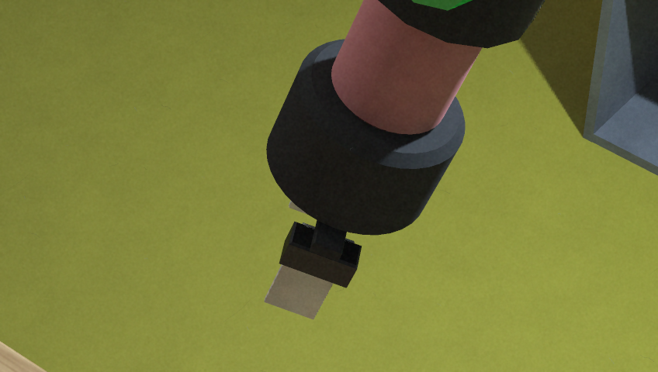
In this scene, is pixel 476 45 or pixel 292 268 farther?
pixel 292 268

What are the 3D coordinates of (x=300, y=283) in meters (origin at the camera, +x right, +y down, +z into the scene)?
(-0.012, 0.042, 0.666)

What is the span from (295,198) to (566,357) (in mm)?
1033

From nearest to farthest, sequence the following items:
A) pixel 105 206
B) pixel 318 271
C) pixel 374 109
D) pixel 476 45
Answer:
pixel 476 45 → pixel 374 109 → pixel 318 271 → pixel 105 206

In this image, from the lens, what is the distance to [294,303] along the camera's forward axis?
67.5 centimetres

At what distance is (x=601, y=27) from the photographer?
5.701ft

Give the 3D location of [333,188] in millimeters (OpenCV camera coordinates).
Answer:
(2, 1, 620)

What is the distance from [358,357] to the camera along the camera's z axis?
1620 mm

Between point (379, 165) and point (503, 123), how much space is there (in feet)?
4.221

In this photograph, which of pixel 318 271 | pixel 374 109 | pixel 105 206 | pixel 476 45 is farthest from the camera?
pixel 105 206

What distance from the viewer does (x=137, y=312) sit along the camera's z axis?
1.667 meters

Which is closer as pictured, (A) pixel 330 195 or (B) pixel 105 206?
(A) pixel 330 195

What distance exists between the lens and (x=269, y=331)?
1.647 metres

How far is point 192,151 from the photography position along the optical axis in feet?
6.059

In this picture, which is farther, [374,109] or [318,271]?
[318,271]

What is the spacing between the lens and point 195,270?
1.711 m

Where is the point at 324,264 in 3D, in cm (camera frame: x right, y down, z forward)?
(-0.2, 3.2, 64.0)

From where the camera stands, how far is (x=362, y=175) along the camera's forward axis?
0.611 meters

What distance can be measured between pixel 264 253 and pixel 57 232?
0.238 metres

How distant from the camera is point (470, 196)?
1.789 m

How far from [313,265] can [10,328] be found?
1071 mm

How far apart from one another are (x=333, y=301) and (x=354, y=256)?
103.9 centimetres
